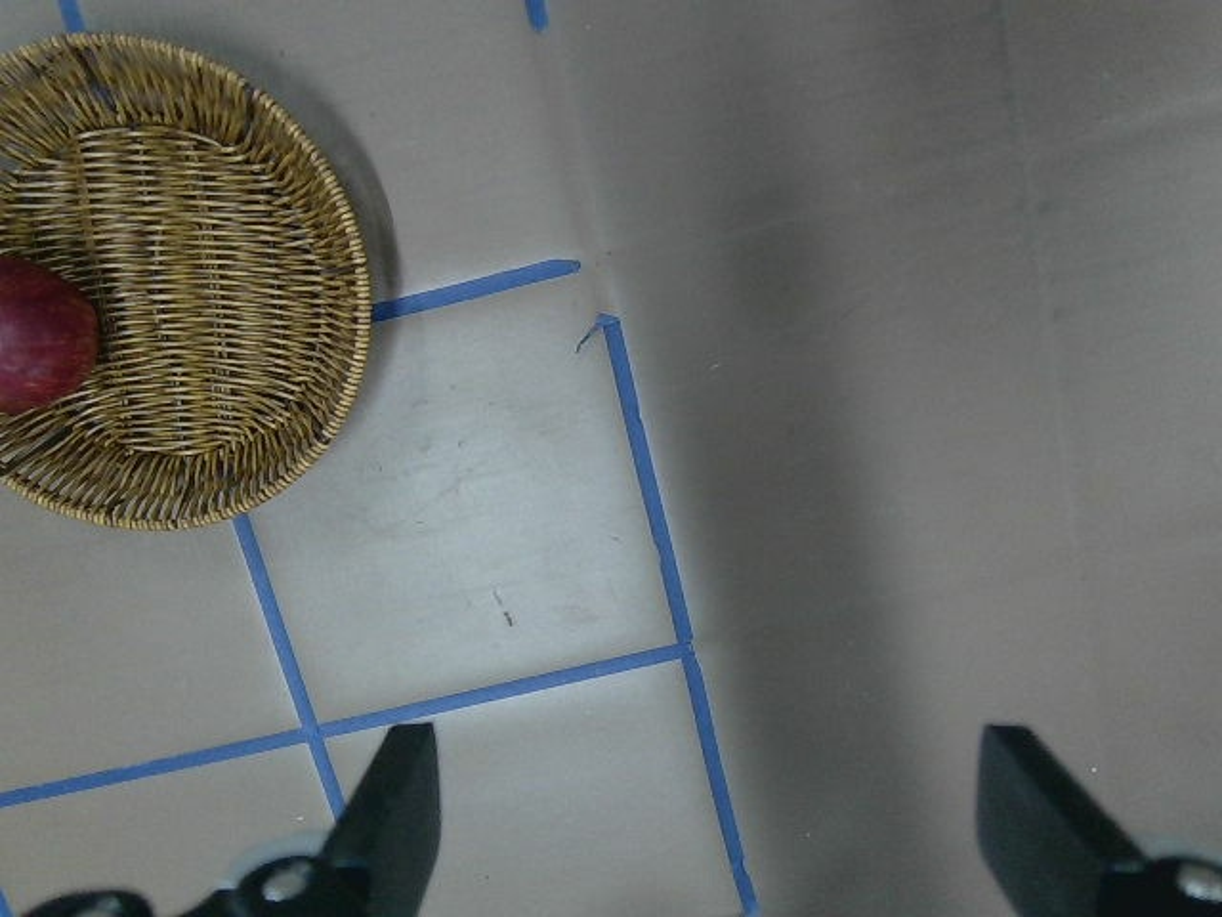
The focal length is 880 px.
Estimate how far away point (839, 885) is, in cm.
56.3
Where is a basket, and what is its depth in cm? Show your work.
Location: (163, 186)
Opposite edges: (186, 50), (186, 526)
Span in pixels = 526 − 50 = 476 px
Actual span ≈ 24.1 cm
Depth = focal length × actual span ÷ span in pixels = 880 × 24.1 ÷ 476 = 44.6 cm
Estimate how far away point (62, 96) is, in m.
0.44
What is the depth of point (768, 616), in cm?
52.5
